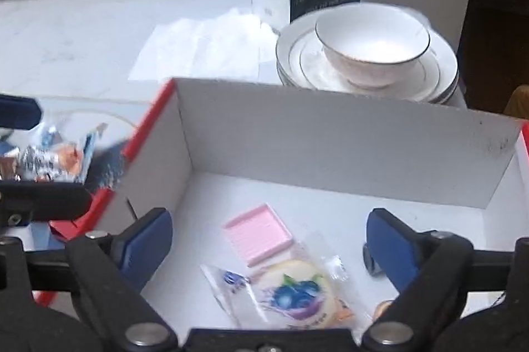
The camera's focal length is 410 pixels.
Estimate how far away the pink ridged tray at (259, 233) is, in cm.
34.4
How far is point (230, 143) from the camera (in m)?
0.349
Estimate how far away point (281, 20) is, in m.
0.544
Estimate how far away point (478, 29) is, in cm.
203.2
